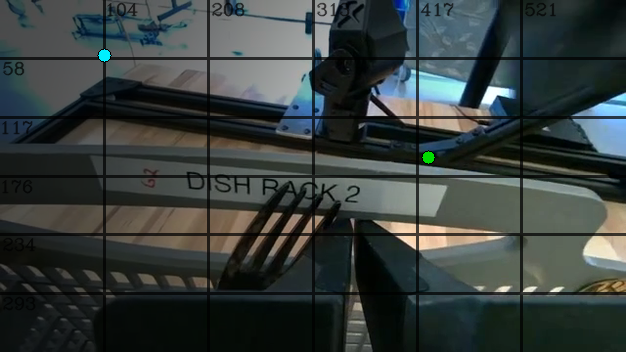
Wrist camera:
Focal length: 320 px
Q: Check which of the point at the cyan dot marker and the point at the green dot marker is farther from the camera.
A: The point at the cyan dot marker.
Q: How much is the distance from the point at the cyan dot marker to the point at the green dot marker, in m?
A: About 2.738 m.
